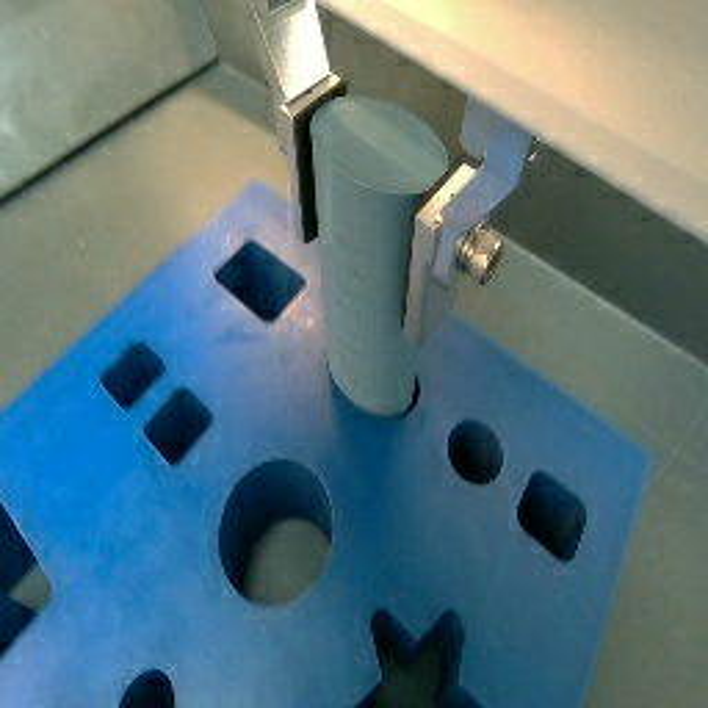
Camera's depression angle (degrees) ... 52
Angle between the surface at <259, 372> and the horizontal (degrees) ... 0
